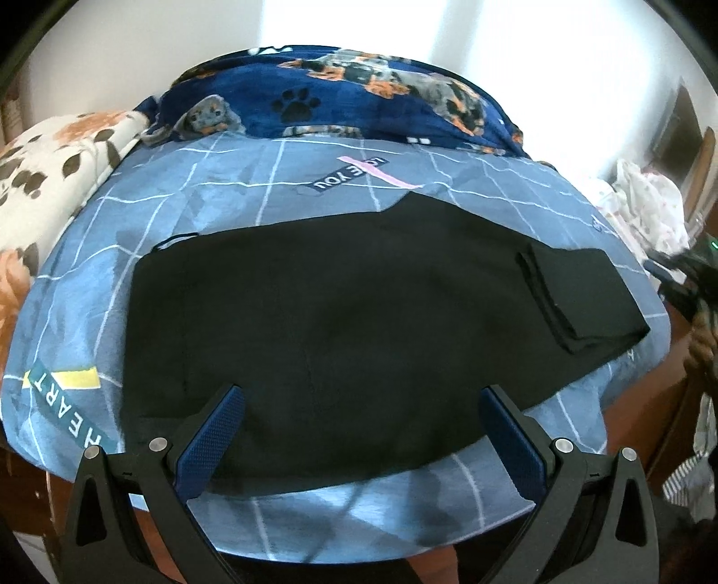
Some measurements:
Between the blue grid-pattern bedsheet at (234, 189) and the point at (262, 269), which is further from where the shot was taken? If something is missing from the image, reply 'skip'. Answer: blue grid-pattern bedsheet at (234, 189)
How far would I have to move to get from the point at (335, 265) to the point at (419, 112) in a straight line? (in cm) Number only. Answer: 39.7
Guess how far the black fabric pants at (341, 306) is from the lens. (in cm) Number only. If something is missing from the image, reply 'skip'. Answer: 18.8
